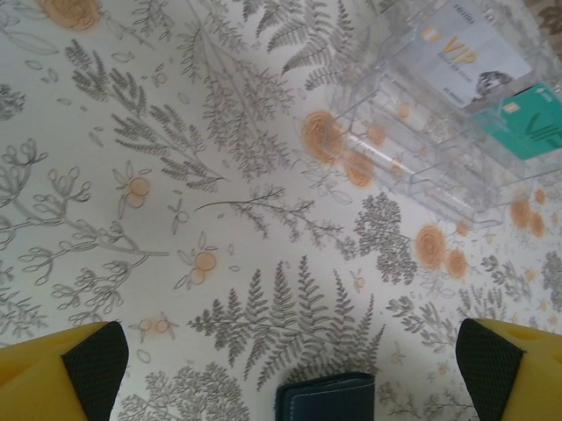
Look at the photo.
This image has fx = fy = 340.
gripper lateral delta to the teal credit card (cm; count right as positive) = 20
fingertip-to-dark navy wallet displacement (cm; use signs: + is right and down and forward) = 4, 14, 8
forward gripper travel left to the teal credit card (cm) = 21
